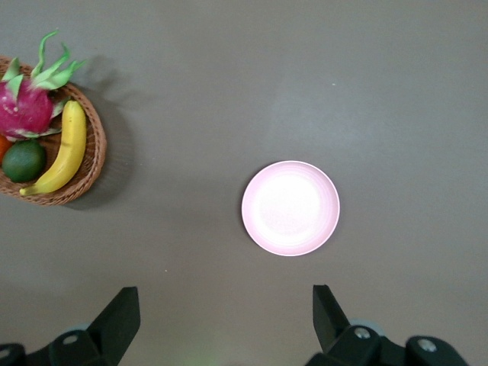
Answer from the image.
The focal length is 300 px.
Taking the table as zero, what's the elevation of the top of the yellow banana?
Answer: 8.1 centimetres
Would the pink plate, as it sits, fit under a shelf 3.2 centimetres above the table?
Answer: yes
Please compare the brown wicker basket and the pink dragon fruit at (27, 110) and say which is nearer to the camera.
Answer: the pink dragon fruit
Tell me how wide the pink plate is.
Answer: 19.7 centimetres
